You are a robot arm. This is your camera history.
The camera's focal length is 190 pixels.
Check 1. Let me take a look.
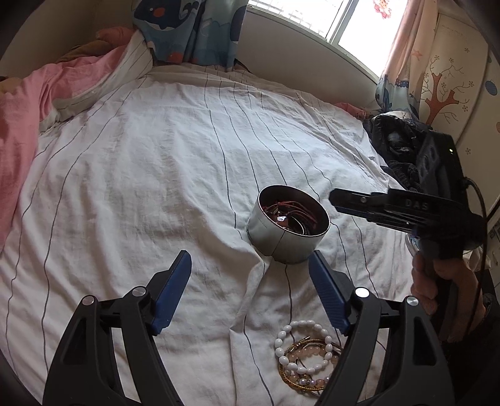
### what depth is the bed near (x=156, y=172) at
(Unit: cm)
~22.5 centimetres.

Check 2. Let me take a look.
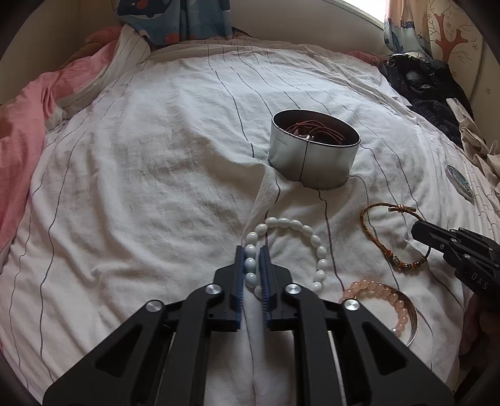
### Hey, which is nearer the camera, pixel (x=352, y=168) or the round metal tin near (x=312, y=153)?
The round metal tin near (x=312, y=153).

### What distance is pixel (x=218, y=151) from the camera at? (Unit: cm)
~16.2 centimetres.

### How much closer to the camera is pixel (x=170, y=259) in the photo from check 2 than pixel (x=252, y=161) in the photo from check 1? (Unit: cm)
23.3 centimetres.

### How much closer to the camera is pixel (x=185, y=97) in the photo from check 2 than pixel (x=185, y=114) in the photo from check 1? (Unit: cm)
15.3 centimetres.

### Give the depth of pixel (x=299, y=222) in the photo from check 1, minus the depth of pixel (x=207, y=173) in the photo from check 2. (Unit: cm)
6.9 centimetres.

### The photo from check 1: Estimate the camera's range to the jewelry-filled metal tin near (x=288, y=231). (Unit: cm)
~19.6 centimetres.

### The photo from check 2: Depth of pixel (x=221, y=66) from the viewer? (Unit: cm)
~45.3 centimetres.

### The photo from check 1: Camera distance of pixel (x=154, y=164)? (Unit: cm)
~23.5 centimetres.

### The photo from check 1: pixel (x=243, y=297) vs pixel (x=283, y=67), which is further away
Pixel (x=283, y=67).

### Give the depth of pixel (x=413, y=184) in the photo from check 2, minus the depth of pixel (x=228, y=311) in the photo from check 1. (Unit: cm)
4.5 centimetres.

